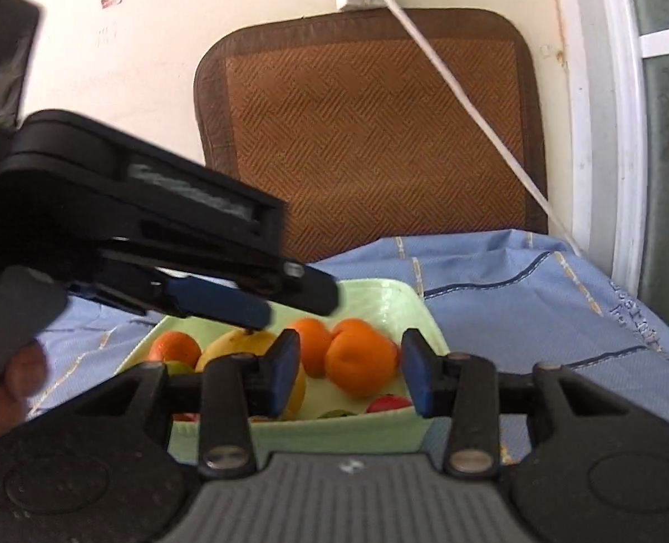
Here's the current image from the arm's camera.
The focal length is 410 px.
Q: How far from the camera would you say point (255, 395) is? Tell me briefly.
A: 9.2 centimeters from the camera.
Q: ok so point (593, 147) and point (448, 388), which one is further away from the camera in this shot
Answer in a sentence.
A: Point (593, 147) is further.
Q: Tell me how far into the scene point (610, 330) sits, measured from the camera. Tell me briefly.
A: Roughly 27.3 centimeters from the viewpoint.
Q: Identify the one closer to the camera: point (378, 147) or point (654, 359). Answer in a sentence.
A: That would be point (654, 359).
